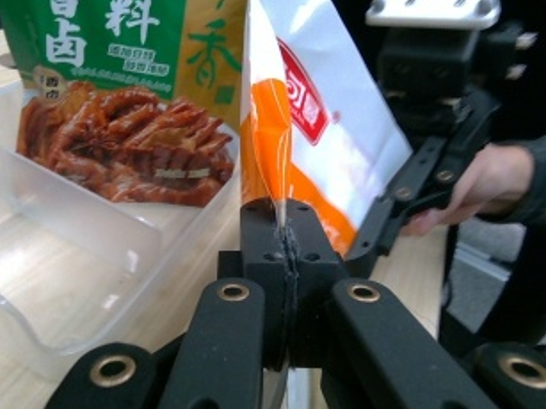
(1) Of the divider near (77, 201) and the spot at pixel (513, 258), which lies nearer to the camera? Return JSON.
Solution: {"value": "divider near (77, 201)"}
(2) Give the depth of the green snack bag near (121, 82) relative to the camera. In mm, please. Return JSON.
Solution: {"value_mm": 239}
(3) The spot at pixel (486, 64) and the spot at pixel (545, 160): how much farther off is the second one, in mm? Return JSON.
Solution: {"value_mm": 78}
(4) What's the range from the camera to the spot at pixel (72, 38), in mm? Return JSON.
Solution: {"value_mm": 216}
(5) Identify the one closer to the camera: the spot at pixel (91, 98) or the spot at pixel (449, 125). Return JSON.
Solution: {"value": "spot at pixel (449, 125)"}
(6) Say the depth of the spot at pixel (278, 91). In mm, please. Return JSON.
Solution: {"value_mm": 107}
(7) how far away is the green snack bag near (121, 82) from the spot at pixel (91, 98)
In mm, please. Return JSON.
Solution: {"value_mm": 23}
